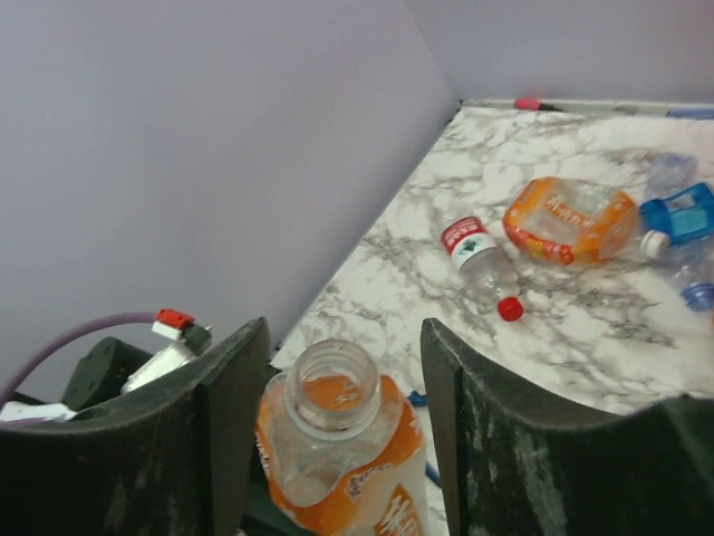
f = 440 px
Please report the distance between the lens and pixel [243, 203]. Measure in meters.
Approx. 0.761 meters.
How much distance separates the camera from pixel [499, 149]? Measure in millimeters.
Approx. 795 millimeters.
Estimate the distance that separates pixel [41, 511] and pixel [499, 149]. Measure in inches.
Approx. 33.0 inches.
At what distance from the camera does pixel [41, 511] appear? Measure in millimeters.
Approx. 50 millimeters.
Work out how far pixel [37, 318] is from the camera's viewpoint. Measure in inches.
Approx. 24.8 inches.
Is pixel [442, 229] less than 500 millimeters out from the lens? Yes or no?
No.
